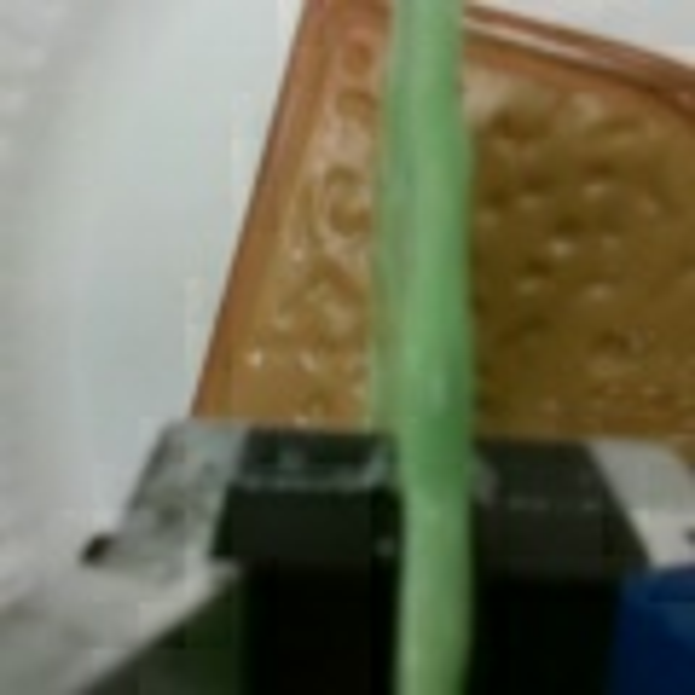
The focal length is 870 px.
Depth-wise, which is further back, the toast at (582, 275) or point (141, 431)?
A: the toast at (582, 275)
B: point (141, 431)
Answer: B: point (141, 431)
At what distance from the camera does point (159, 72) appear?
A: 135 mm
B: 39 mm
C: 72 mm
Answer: A: 135 mm
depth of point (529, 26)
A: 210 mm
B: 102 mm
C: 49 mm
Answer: B: 102 mm
